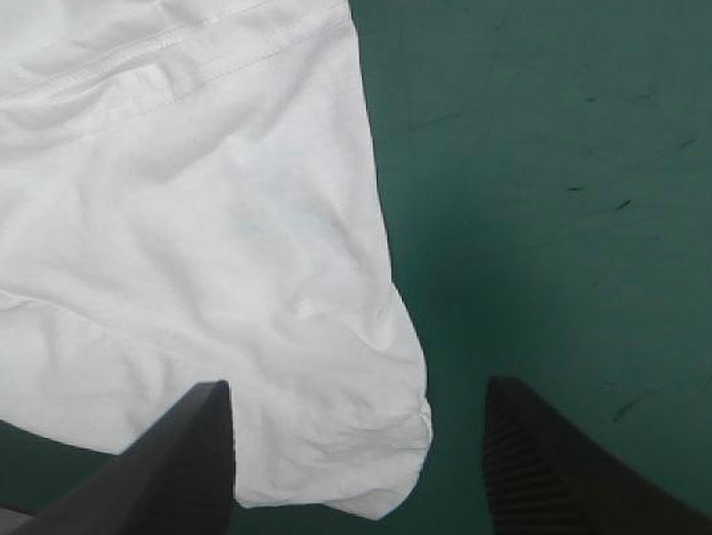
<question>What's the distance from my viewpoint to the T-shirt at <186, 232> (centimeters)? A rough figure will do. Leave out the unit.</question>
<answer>27</answer>
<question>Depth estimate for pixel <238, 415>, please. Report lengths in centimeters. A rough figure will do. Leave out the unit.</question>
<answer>26</answer>
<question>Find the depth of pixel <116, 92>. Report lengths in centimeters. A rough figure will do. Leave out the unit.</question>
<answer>27</answer>
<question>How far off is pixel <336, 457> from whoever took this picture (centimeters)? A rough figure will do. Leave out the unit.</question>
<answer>26</answer>
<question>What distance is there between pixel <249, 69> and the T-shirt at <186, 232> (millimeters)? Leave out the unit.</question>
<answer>72</answer>
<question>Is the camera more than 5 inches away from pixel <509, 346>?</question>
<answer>yes</answer>
